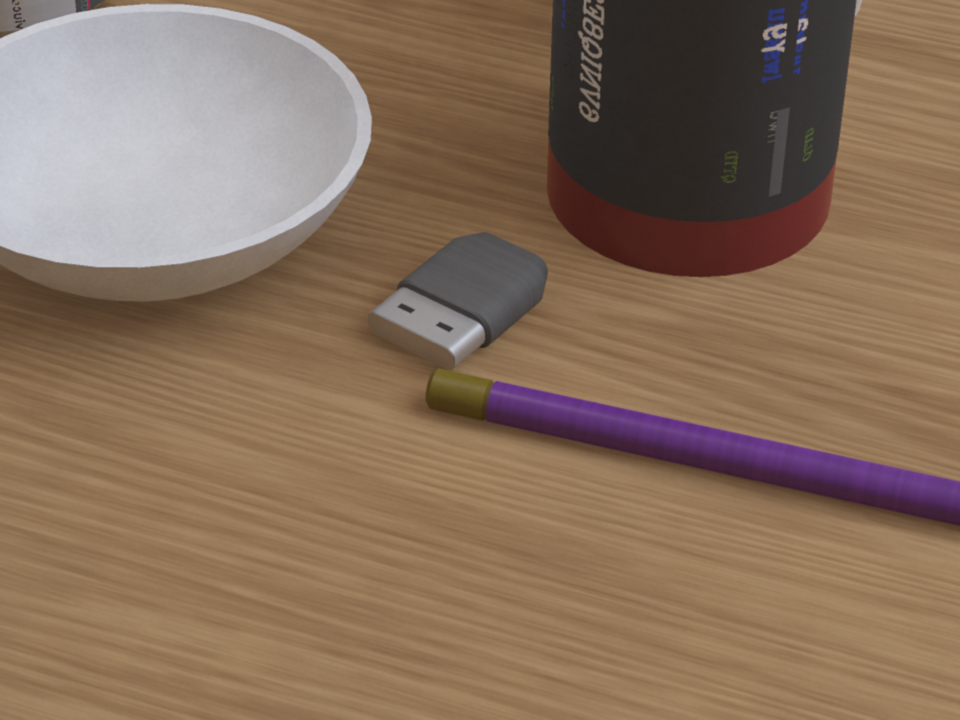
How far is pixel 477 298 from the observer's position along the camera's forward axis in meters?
0.536

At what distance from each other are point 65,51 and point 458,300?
11.7 centimetres

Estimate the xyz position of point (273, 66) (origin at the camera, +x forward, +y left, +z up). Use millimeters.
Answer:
(582, 47, 66)

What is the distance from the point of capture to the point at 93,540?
49.3 cm

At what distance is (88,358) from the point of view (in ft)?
1.754

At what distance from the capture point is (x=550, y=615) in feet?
1.573

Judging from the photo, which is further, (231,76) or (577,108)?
(231,76)

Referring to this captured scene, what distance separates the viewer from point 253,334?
541 mm

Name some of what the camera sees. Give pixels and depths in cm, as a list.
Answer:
- plug (461, 299): 53.6 cm

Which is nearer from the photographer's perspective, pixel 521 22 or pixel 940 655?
pixel 940 655

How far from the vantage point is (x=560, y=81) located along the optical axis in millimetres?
551

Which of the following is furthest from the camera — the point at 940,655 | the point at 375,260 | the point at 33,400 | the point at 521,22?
the point at 521,22

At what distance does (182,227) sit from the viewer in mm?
563

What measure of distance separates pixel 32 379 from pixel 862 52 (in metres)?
0.224

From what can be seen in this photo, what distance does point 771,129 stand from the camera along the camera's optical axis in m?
0.536

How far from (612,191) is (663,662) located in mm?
122

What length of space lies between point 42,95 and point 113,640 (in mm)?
158

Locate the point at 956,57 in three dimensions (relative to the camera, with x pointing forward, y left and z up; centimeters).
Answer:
(62.6, -11.6, 7.4)
